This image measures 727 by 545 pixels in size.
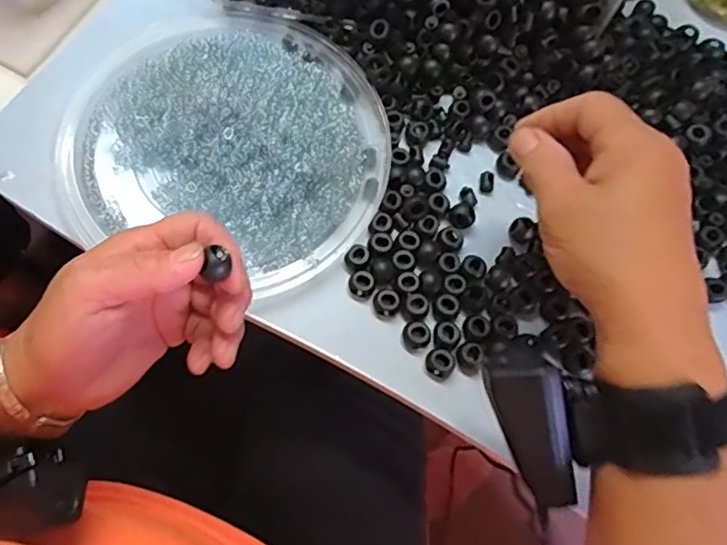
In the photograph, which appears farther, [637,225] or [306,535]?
[306,535]

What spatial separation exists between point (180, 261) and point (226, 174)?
14.8 centimetres

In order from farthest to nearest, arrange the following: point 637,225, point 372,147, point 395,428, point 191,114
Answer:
1. point 395,428
2. point 372,147
3. point 191,114
4. point 637,225

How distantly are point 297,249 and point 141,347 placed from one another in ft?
0.43

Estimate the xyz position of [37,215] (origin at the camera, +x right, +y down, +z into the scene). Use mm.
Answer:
(-235, -41, 387)

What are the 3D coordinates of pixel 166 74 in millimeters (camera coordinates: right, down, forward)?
(-148, -148, 412)

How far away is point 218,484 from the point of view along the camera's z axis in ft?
1.50

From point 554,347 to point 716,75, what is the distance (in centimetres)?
25.4

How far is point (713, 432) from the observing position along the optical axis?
0.876 feet

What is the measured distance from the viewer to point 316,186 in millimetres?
403

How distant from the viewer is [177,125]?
0.40 meters

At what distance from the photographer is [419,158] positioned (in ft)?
1.43

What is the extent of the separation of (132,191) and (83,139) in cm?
5.6

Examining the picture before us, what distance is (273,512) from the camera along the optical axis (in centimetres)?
46.0

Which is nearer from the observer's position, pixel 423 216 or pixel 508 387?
pixel 508 387

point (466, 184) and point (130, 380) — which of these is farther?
point (466, 184)

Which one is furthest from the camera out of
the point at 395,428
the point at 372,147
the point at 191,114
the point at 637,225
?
the point at 395,428

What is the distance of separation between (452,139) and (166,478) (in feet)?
1.11

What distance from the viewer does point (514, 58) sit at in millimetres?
457

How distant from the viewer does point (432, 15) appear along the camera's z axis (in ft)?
1.46

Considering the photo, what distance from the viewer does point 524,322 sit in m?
0.41

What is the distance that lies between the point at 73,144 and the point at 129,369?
7.89 inches

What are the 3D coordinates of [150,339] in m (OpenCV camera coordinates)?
(-0.118, 0.037, 0.308)
